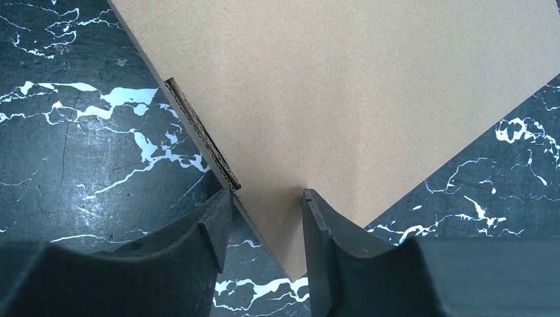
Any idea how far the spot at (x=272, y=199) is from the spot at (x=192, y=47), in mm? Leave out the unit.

81

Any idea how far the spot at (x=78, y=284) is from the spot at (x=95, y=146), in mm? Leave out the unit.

161

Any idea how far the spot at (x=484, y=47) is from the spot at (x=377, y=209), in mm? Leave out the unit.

125

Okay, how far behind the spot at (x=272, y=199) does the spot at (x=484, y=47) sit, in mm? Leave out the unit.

33

